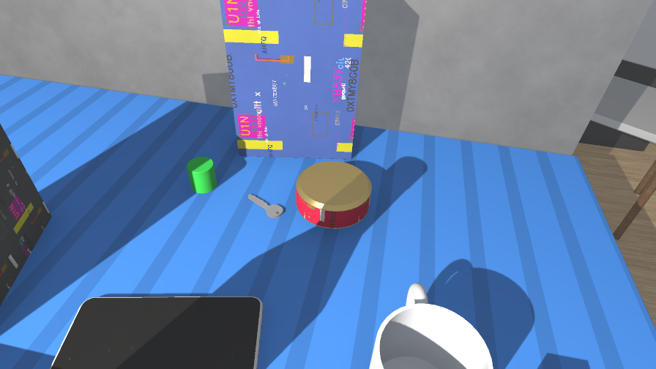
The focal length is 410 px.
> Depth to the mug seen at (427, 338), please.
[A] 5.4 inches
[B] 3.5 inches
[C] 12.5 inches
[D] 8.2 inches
[C] 12.5 inches
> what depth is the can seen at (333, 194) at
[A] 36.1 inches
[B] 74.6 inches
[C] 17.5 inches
[C] 17.5 inches
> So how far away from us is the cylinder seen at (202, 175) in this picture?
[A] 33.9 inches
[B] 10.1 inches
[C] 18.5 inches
[C] 18.5 inches
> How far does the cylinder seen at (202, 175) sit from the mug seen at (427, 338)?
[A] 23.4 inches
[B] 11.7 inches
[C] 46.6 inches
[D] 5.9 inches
[B] 11.7 inches
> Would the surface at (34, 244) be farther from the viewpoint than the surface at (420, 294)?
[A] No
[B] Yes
[B] Yes
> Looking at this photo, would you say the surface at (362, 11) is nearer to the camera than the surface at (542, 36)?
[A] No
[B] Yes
[B] Yes
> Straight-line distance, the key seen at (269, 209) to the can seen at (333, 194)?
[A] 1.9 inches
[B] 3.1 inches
[B] 3.1 inches
